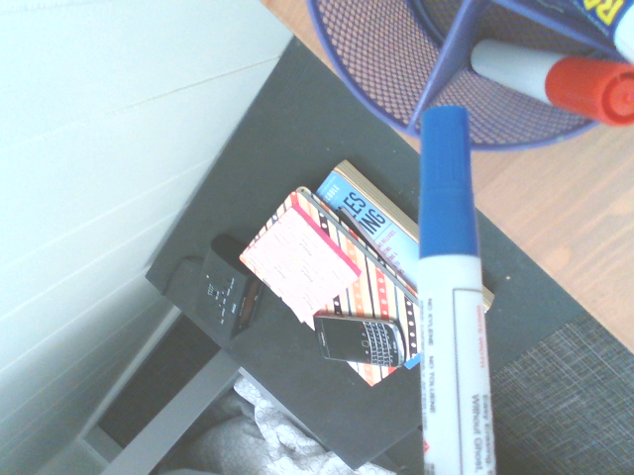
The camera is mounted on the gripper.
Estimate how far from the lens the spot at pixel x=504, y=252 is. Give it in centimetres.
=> ~62 cm.
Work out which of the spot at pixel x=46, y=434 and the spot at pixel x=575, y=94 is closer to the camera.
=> The spot at pixel x=575, y=94.
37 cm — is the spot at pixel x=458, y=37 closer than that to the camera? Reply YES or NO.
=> YES.
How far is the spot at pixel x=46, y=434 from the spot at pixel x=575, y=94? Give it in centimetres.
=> ~141 cm.
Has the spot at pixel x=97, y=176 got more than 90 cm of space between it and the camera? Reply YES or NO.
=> NO.
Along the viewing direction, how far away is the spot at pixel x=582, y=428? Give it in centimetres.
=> ~124 cm.
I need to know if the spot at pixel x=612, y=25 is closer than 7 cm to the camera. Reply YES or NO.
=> NO.
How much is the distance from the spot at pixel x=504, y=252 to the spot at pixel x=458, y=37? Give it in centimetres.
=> ~48 cm.
